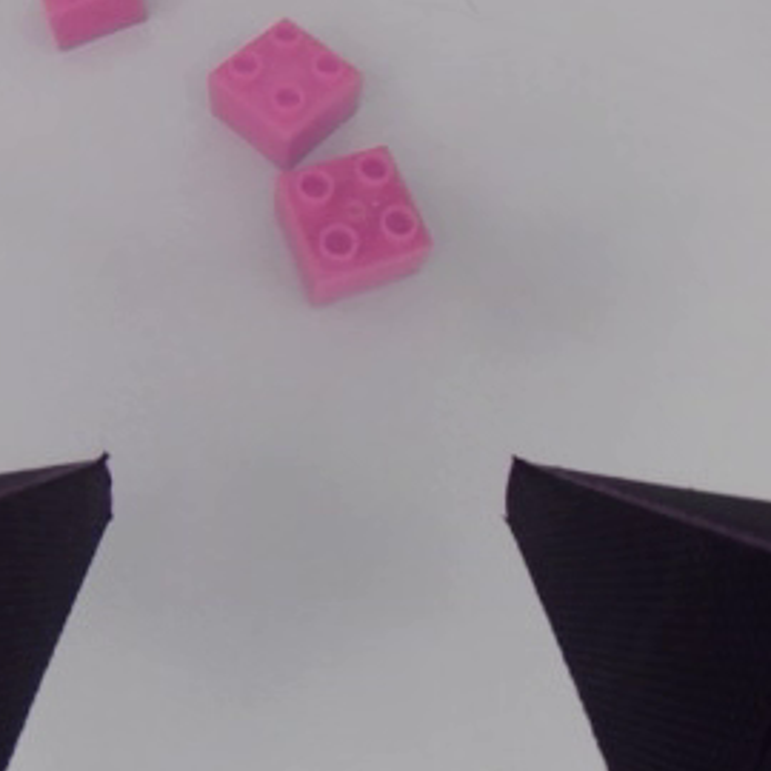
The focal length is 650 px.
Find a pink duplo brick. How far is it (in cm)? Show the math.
Location: (352, 224)
Endpoints: (330, 160), (374, 284)
Span in pixels = sqrt((374 - 330)**2 + (284 - 160)**2) = 132 px
True span ~ 3.4 cm
Distance = focal length * true span / span in pixels = 650 * 3.4 / 132 = 16.7 cm
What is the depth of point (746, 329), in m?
0.183
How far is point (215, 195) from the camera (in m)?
0.181
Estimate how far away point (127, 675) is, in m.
0.142
